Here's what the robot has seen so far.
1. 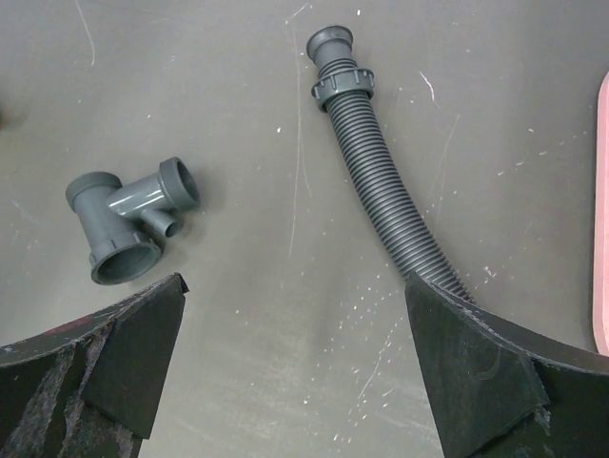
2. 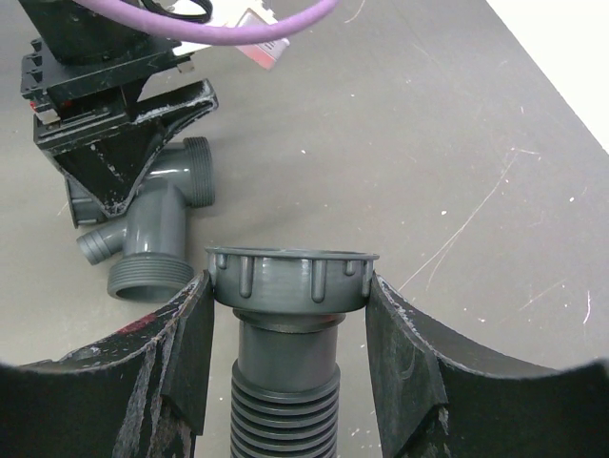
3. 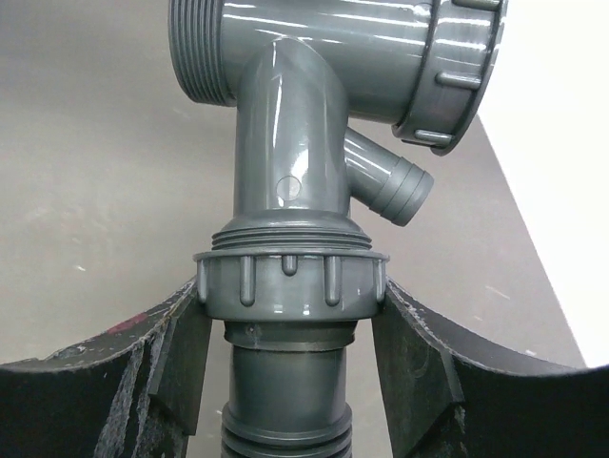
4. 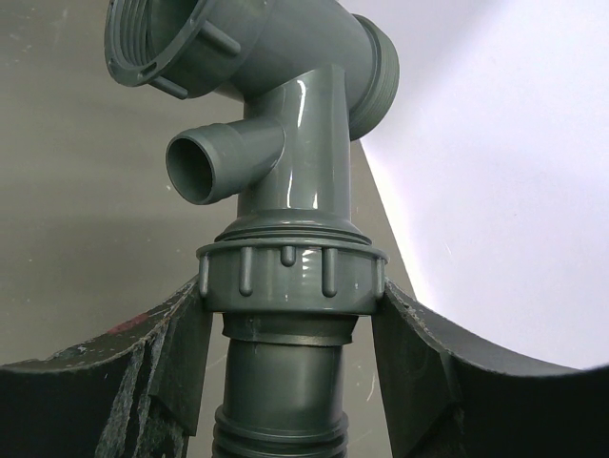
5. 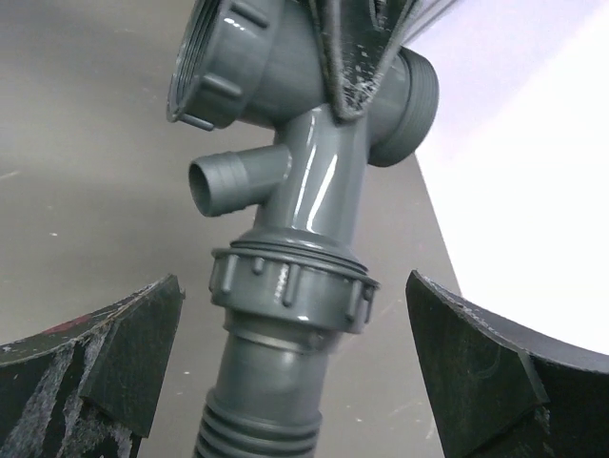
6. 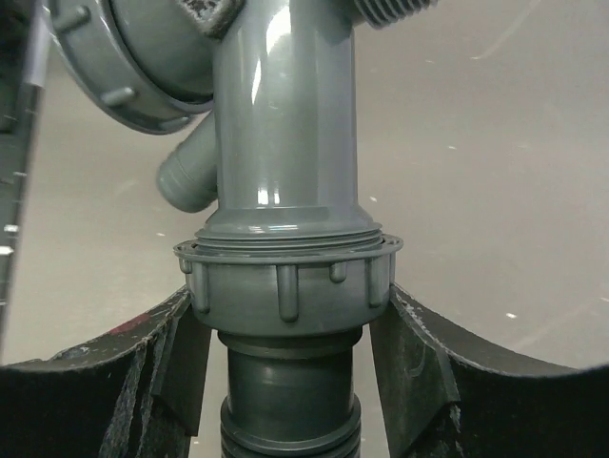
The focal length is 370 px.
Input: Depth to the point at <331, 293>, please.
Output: around 95 mm
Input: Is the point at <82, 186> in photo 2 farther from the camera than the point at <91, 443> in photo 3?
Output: yes
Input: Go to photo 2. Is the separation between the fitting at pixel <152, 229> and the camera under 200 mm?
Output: no
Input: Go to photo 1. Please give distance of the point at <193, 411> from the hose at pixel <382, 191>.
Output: around 289 mm
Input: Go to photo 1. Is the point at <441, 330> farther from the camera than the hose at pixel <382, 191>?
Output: no
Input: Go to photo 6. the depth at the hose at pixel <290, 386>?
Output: around 102 mm
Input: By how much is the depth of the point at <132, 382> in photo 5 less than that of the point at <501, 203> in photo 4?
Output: 480 mm
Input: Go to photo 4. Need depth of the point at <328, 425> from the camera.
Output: around 111 mm
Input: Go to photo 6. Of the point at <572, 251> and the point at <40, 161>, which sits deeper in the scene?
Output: the point at <572, 251>
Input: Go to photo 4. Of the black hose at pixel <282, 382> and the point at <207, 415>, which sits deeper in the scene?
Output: the point at <207, 415>
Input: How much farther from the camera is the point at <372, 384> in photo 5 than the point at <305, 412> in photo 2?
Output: 292 mm
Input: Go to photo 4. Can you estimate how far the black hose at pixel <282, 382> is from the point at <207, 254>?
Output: around 46 mm
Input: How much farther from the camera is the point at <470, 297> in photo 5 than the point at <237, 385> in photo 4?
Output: 551 mm
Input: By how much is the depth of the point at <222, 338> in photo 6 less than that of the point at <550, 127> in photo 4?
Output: 434 mm
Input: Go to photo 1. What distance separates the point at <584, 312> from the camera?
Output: around 350 mm
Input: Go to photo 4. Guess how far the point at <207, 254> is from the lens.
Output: around 121 mm
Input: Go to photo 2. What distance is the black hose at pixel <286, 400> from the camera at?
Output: around 131 mm
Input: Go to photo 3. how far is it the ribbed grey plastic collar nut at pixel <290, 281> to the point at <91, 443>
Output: around 60 mm
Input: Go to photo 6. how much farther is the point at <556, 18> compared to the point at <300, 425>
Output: around 362 mm
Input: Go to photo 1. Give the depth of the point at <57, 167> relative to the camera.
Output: around 463 mm
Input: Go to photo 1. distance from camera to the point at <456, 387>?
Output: around 103 mm
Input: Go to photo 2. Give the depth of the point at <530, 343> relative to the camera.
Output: around 354 mm
